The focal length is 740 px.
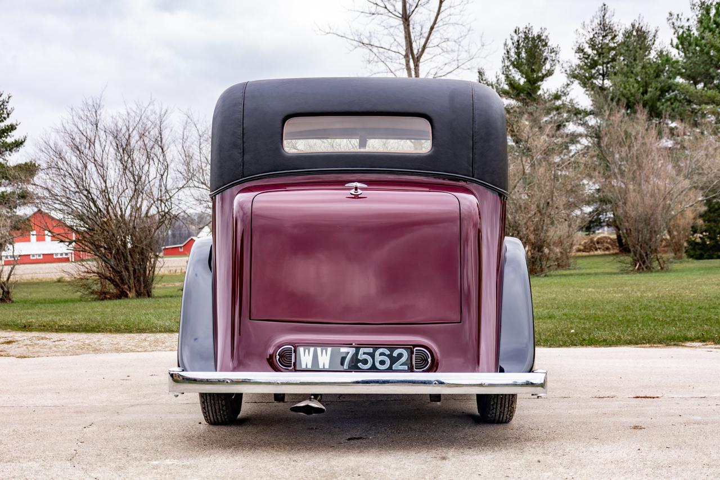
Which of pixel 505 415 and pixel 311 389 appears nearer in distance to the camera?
pixel 311 389

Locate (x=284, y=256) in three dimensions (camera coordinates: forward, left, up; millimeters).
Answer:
(3811, 392, -87)

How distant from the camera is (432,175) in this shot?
13.9ft

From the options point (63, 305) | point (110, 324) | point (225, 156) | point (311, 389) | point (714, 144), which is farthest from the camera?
point (714, 144)

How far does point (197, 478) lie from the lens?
3.38 m

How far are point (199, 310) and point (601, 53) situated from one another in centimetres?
4616

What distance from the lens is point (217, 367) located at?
3.89 metres

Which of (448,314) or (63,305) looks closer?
(448,314)

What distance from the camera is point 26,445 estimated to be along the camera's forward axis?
13.2ft

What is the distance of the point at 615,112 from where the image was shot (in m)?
33.4

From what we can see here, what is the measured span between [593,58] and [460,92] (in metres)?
45.1

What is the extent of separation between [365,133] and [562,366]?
360 centimetres

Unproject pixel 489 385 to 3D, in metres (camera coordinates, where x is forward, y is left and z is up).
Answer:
(3.56, -0.63, -0.70)

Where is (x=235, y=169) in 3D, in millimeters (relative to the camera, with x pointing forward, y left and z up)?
(4285, 726, 413)

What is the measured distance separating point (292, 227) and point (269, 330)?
546 millimetres

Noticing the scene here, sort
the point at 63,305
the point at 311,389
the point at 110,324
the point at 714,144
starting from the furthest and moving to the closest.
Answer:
the point at 714,144
the point at 63,305
the point at 110,324
the point at 311,389

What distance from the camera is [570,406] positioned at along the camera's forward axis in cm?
504

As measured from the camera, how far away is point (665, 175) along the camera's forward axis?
1007 inches

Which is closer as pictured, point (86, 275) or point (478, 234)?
point (478, 234)

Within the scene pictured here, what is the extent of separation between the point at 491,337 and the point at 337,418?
1.44 metres

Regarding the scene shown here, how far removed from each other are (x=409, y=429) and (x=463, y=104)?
6.52 ft

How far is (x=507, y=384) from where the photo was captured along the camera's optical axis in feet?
11.7

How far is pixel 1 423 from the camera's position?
15.2ft
